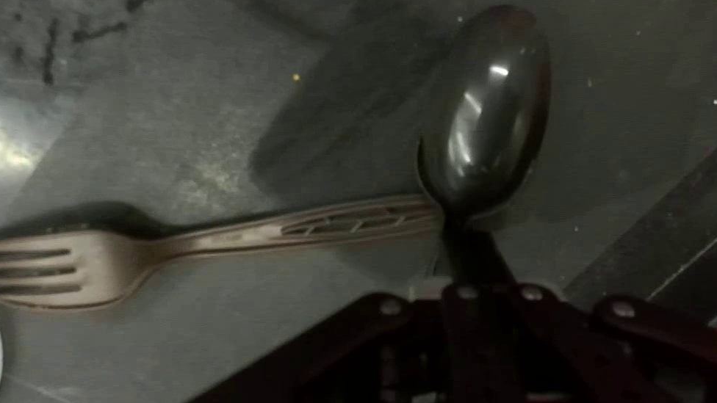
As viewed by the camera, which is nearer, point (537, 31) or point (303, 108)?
point (537, 31)

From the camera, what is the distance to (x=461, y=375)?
0.089 m

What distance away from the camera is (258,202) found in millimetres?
171

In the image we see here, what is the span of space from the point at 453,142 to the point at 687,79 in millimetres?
84

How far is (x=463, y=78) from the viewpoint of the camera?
14.1cm

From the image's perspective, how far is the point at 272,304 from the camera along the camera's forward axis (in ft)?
0.607

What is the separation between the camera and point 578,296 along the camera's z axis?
196 mm

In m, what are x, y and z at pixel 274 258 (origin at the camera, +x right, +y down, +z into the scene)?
(-0.028, 0.019, 0.178)

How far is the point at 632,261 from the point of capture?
19.2 centimetres

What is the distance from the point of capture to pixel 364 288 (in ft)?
0.610

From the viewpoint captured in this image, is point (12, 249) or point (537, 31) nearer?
point (537, 31)

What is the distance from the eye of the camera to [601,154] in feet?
0.575

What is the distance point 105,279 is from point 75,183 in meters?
0.030

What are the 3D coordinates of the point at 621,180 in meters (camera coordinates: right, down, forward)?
(0.089, -0.007, 0.180)

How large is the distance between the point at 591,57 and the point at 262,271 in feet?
0.405

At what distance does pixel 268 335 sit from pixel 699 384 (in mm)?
131

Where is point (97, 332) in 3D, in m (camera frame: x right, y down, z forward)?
(-0.088, 0.044, 0.183)

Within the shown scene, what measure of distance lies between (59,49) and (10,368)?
111 millimetres

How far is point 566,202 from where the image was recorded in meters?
0.181

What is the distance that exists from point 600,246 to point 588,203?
1.8cm
